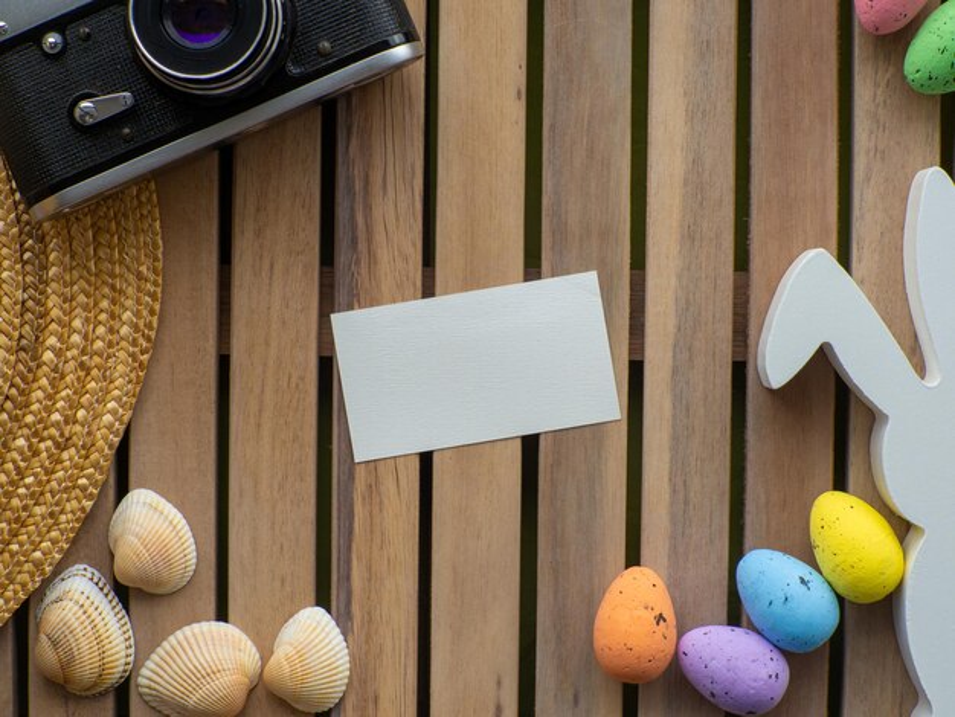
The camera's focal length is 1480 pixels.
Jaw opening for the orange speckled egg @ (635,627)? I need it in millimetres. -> Approx. 27 millimetres
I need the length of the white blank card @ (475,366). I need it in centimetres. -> Approx. 9 centimetres
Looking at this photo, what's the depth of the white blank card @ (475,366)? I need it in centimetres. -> Approx. 50 centimetres
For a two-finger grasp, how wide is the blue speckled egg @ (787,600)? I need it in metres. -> Approx. 0.03 metres
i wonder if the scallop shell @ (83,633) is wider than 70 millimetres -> No
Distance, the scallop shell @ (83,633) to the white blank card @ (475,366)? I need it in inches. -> Approx. 6 inches
